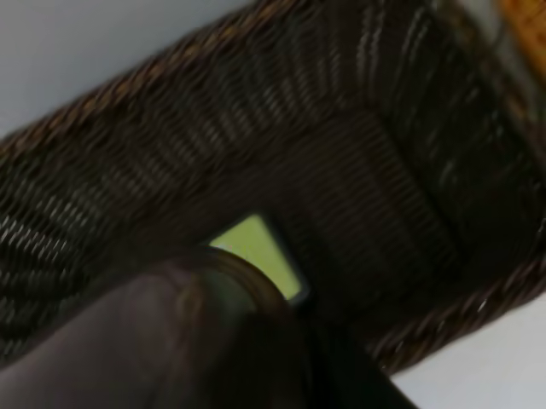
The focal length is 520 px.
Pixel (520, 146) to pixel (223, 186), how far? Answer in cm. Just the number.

18.6

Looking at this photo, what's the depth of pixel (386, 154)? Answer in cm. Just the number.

34.8

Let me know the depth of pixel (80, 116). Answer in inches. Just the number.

12.6

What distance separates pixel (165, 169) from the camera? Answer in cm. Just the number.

36.0

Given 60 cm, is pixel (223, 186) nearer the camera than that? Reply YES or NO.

YES

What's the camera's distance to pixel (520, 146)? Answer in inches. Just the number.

10.7

